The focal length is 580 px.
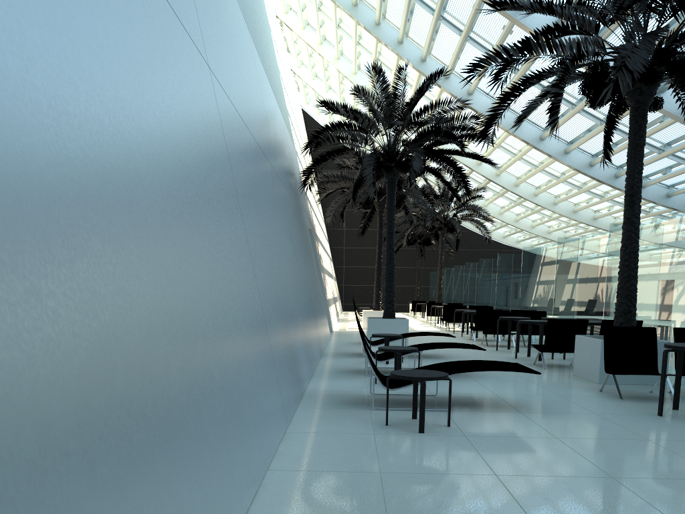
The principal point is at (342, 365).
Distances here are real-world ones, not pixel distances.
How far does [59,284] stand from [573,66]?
8233mm

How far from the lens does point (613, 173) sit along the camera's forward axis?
19.9 meters

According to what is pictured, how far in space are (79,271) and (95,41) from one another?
1206 millimetres

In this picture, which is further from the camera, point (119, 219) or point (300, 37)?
point (300, 37)

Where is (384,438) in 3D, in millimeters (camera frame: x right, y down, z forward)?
(374, 638, 5135)

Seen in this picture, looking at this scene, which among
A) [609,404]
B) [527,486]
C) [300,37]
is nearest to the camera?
[527,486]

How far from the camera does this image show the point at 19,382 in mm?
1419

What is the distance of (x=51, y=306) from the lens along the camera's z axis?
164 centimetres

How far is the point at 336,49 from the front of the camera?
2424 centimetres

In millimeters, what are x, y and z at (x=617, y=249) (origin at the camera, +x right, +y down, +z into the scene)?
(5226, -2194, 11072)

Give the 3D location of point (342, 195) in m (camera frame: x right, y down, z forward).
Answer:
(-0.01, -5.76, 19.71)

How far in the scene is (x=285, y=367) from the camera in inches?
241

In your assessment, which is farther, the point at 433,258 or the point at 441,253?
the point at 433,258

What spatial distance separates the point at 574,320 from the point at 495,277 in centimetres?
1213

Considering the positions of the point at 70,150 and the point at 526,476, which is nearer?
the point at 70,150

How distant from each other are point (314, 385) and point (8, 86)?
254 inches

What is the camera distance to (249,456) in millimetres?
3687

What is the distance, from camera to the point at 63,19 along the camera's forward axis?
7.00ft

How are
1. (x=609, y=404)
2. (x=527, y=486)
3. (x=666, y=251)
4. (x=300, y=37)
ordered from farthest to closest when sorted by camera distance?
1. (x=300, y=37)
2. (x=666, y=251)
3. (x=609, y=404)
4. (x=527, y=486)

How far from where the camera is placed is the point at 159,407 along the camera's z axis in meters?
2.31

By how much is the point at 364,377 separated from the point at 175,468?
255 inches

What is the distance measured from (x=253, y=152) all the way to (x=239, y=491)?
5115 mm

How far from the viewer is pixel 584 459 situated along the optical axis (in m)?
4.57
